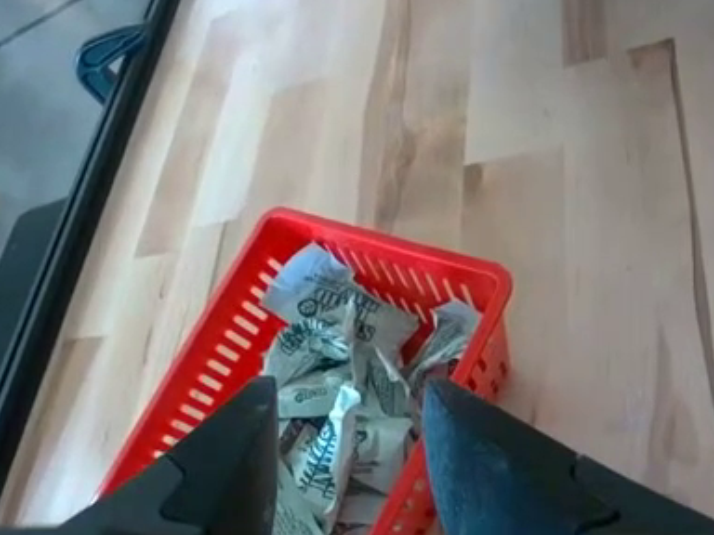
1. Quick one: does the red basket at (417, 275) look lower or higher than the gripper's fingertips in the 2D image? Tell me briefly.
In the 2D image, the red basket at (417, 275) appears higher than the gripper's fingertips.
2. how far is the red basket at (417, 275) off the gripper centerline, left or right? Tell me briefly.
Best guess: 3.1 centimeters to the right.
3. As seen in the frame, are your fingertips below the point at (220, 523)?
No.
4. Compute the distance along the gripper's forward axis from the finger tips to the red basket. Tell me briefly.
10.4 centimeters from the fingertips.
